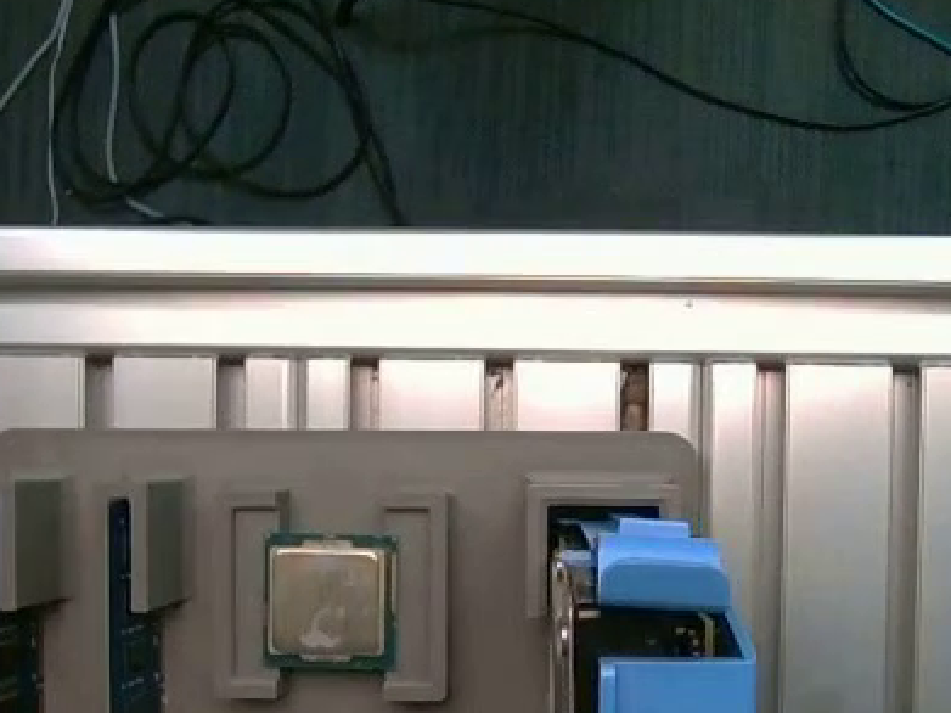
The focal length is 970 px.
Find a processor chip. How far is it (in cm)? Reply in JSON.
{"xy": [329, 580], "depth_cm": 26.4}
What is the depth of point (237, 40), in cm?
111.9
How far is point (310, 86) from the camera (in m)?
1.117
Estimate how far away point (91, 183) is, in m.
1.129
